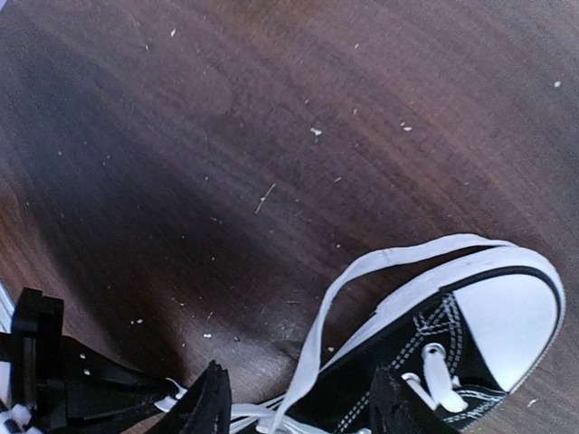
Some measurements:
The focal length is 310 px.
The distance from the fingertips to the black sneaker @ (469, 327) is 3.0 in.
